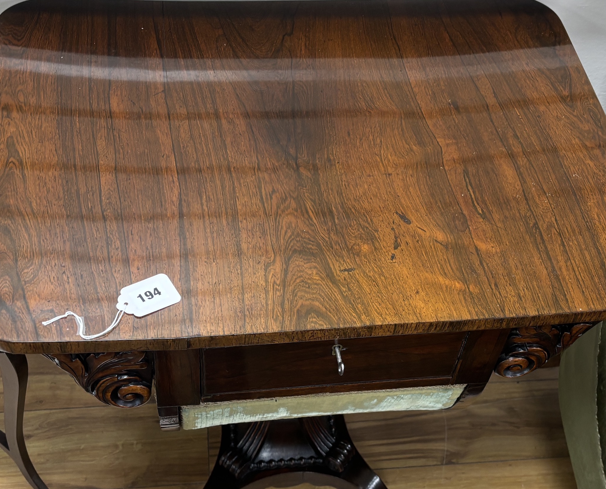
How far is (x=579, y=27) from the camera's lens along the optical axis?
1.05 meters

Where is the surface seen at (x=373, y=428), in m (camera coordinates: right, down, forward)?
(0.13, 0.34, 1.28)

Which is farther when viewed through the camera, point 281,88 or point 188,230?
point 281,88

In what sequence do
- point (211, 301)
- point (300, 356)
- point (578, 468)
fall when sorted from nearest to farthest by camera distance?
point (211, 301)
point (300, 356)
point (578, 468)

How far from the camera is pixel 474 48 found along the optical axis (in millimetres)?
867

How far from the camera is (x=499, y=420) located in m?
1.31

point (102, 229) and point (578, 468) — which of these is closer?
point (102, 229)

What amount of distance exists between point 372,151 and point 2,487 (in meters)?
0.88

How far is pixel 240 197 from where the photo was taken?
701 mm

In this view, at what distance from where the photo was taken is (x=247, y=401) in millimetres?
786

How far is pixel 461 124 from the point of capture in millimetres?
786

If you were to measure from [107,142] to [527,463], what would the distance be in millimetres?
959

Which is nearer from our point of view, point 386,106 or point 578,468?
point 386,106

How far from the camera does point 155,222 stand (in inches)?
26.5

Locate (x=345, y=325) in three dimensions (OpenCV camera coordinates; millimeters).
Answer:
(38, 71, 611)

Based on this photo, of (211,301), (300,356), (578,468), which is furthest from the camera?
(578,468)

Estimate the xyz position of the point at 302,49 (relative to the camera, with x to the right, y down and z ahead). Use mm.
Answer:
(0, -233, 848)

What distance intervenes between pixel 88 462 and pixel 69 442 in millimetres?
55

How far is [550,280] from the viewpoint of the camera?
66cm

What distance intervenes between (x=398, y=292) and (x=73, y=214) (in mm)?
316

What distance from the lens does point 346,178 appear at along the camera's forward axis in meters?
0.72

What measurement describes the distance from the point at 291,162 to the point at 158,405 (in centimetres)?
30

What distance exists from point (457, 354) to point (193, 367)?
0.93 ft
